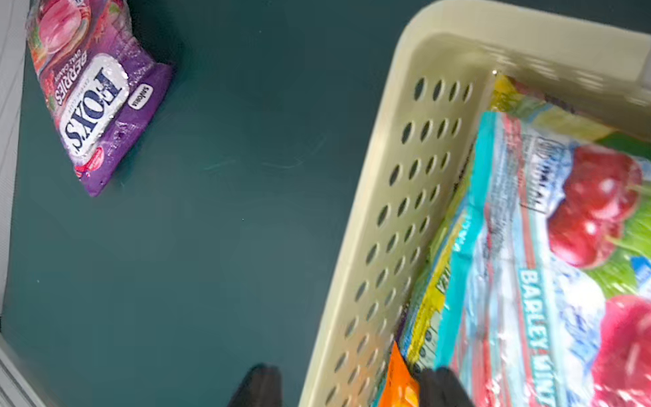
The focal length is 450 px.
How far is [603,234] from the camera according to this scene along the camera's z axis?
0.129 meters

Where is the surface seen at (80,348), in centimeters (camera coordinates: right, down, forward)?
(-22.5, 12.1, 43.8)

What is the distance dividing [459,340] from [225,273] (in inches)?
7.65

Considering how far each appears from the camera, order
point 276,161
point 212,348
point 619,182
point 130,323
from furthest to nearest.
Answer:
point 130,323 > point 212,348 > point 276,161 > point 619,182

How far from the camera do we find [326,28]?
24.6cm

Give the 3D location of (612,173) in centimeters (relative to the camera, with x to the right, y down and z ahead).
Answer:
(8.3, -0.9, 12.7)

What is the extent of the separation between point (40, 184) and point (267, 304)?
0.289 meters

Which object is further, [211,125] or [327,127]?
[211,125]

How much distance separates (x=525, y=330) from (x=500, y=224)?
3.1 centimetres

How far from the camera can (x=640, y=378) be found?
0.436ft

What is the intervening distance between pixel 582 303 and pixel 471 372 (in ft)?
0.143

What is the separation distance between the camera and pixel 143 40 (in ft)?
1.095

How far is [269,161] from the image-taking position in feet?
0.928

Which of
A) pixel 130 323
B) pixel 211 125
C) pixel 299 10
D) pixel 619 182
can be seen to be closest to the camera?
pixel 619 182

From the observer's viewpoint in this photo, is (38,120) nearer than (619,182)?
No

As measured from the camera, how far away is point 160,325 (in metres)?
0.366

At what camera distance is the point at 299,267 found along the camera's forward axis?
0.926 feet

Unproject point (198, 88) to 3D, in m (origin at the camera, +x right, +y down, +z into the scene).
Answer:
(-0.089, -0.077, 0.309)

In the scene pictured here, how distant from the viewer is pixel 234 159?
30.0 centimetres

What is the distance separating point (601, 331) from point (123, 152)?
0.326 metres

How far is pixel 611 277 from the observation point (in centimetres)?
13.1

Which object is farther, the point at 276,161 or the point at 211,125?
the point at 211,125

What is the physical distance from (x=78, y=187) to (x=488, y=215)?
378 millimetres
